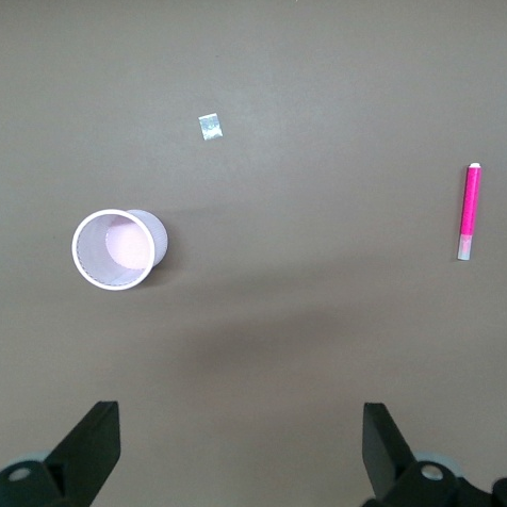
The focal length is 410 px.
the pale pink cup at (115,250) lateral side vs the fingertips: left
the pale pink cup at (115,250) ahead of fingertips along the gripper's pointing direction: 38 centimetres
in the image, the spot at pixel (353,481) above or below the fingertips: below
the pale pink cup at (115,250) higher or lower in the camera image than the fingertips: higher
